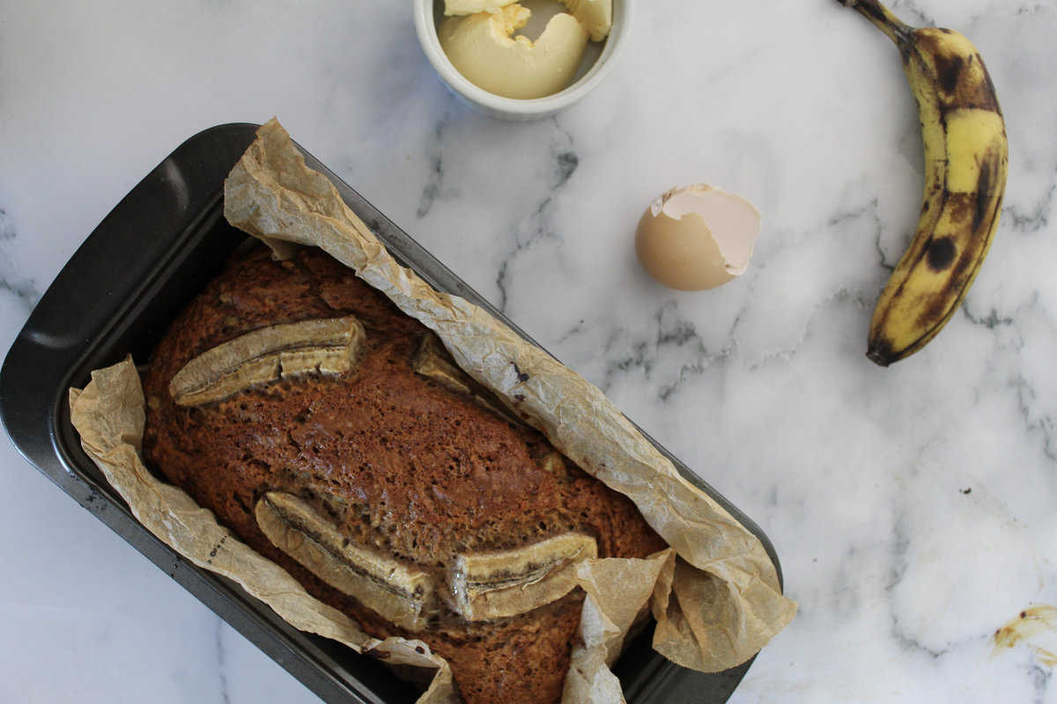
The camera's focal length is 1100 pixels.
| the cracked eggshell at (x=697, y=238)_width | 4.7 cm |
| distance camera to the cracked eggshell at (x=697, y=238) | 40.3 cm |
